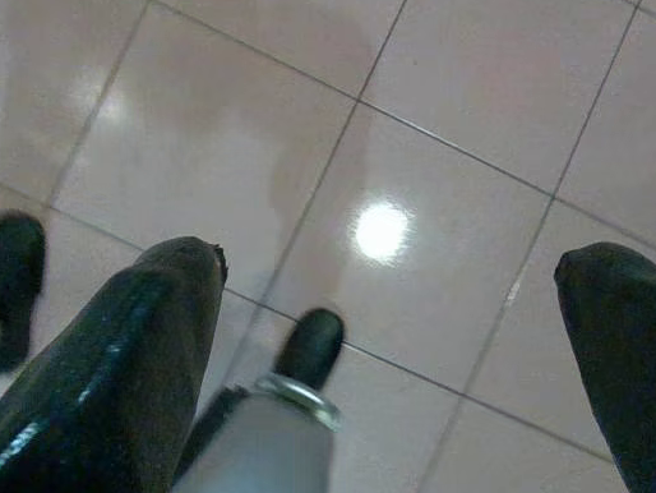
Camera distance of point [567, 114]? Answer in millimetres. Reply in plain English.
Answer: In this image, the depth of point [567, 114] is roughly 649 mm.
Let me know whether point [523, 148] is farther from the camera than 1000 mm.
Answer: no
What distance separates point [375, 5] from the camera? Answer in millimetres. Reply in plain English.
Answer: Point [375, 5] is at a depth of 642 mm.
